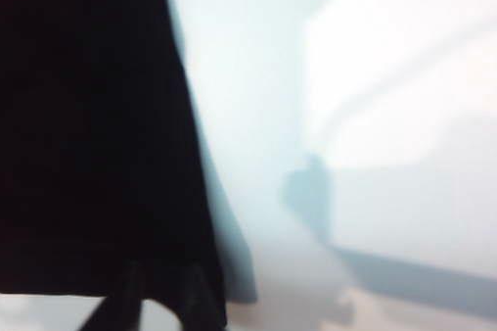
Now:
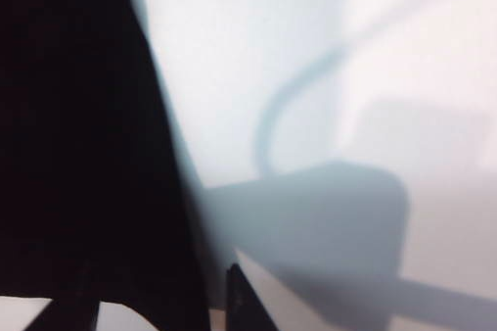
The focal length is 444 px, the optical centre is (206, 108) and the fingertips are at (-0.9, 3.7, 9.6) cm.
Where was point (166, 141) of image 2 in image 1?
[195, 150]
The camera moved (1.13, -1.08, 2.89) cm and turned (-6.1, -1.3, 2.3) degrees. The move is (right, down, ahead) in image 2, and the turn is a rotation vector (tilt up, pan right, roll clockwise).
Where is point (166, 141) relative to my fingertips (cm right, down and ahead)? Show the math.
In image 1: (195, 150)
Lens distortion: small
With the camera's turn undone = (195, 150) rotated by (6.1, 1.3, -2.3) degrees = (206, 103)
Shift in x = 206 - 166 = 40 px
Pixels from centre = 206 - 206 = 0 px
Depth = (focal length × move right - pixels from centre × move ahead) / shift = (444 × 1.13 - 0 × 2.89) / 40 = (501.72 - 0) / 40 = 501.72 / 40 = 12.5 cm
Right of the camera = (x - centre x) × depth / focal length = (166 - 206) × 12.5 / 444 = -1.1 cm
Down from the camera = (y - centre y) × depth / focal length = (141 - 108) × 12.5 / 444 = 0.9 cm
Offset = (right, down, depth) - fingertips = (-1.1, 0.9, 12.5) - (-0.9, 3.7, 9.6) = (-0.2, -2.8, 2.9) cm
Between the fingers? no
